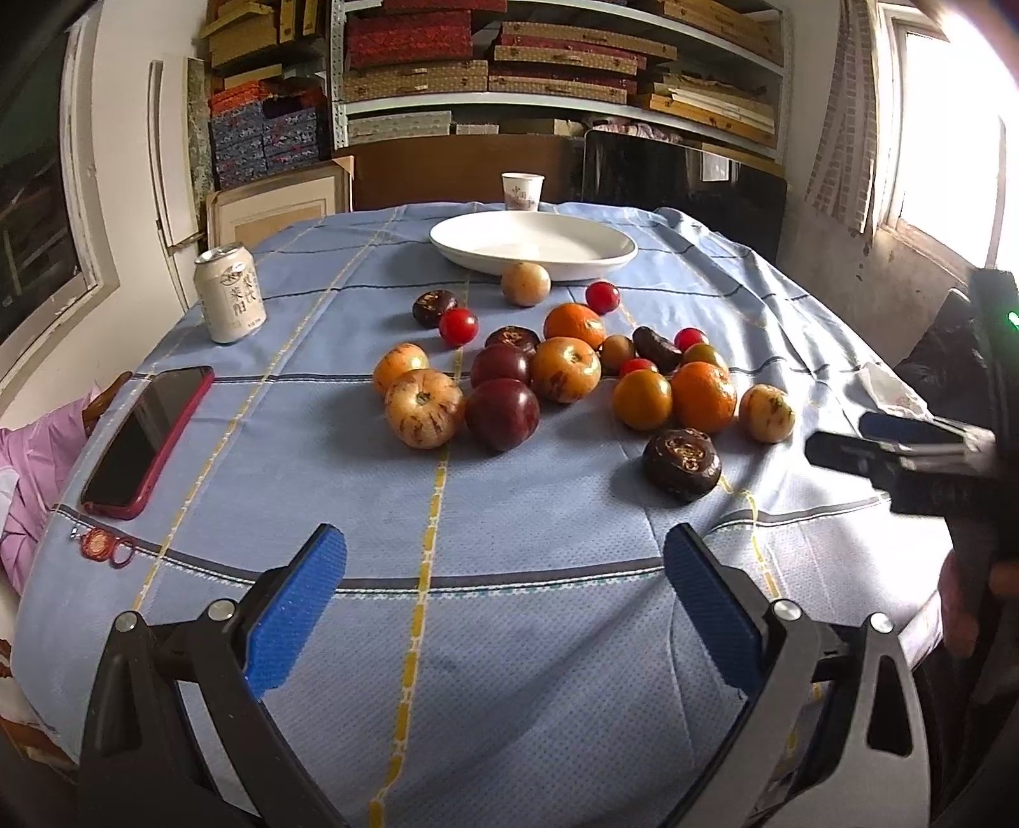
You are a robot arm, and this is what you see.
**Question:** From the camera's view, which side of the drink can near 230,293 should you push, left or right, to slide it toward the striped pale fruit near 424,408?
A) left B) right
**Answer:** A

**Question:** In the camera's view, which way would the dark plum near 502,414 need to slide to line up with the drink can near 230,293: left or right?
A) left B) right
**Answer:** A

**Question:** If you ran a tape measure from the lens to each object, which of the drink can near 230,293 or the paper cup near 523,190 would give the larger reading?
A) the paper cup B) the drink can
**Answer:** A

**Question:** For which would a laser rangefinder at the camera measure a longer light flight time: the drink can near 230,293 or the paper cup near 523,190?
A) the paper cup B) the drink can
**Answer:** A

